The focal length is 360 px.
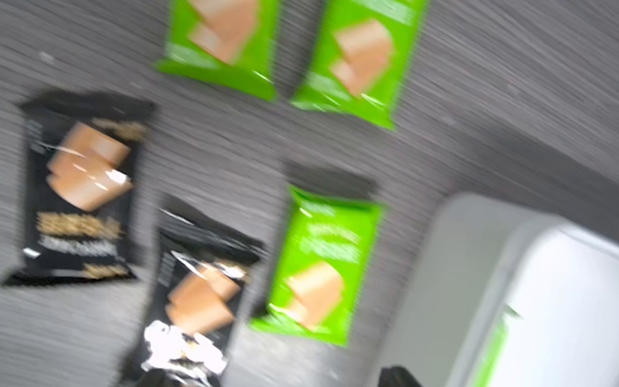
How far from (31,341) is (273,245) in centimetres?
12.3

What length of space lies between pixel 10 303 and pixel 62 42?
0.366 ft

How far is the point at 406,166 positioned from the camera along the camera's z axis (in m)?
0.20

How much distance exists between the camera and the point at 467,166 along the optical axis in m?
0.21

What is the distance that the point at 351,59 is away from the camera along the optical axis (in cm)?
16.7

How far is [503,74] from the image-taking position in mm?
211

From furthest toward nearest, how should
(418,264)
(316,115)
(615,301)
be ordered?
(615,301) → (418,264) → (316,115)

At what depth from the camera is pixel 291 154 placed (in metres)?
0.18

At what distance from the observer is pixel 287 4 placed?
0.17 metres

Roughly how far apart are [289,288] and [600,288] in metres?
0.21

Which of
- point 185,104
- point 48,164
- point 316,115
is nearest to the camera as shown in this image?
point 48,164

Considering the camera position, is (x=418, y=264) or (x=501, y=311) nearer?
(x=501, y=311)

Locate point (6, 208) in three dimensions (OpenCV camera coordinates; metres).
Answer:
(-0.133, 0.006, 0.140)

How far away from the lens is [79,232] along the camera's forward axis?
13.9 cm

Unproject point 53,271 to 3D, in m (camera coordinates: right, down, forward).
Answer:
(-0.109, 0.031, 0.138)

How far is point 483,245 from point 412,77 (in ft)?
0.28

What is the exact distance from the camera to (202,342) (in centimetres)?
17.1

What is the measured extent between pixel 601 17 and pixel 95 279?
30.0 cm

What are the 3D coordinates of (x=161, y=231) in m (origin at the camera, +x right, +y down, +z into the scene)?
(-0.072, 0.017, 0.164)

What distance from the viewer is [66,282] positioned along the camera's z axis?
141 mm

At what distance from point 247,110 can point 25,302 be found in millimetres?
132

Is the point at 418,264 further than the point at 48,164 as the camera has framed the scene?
Yes

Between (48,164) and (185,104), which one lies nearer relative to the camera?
(48,164)
